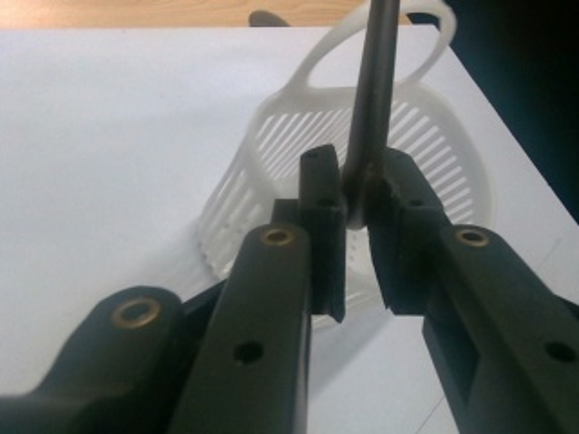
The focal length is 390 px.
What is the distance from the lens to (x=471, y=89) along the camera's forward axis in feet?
1.50

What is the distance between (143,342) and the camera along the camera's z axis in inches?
2.31

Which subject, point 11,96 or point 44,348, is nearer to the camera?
point 44,348

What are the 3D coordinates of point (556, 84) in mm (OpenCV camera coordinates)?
(353, -176, 486)

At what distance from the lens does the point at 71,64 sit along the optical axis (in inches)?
8.91

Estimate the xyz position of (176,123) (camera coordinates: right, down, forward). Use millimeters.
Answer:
(-67, -56, 241)

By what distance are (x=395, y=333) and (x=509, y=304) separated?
19.9cm

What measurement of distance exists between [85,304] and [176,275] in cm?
4.0

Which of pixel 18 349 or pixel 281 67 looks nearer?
pixel 18 349

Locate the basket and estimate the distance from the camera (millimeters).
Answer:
(447, 154), 216 millimeters

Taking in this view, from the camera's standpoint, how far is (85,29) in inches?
9.49

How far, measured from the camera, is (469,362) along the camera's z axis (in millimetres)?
67

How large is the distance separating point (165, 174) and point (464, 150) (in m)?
0.17

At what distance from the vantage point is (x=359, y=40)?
380 mm

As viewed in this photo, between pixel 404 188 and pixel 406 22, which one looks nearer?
pixel 404 188

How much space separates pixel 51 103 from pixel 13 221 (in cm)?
6.8

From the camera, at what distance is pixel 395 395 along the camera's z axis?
0.738 ft

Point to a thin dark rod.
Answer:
[375, 82]

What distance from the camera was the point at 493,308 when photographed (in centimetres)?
5.8
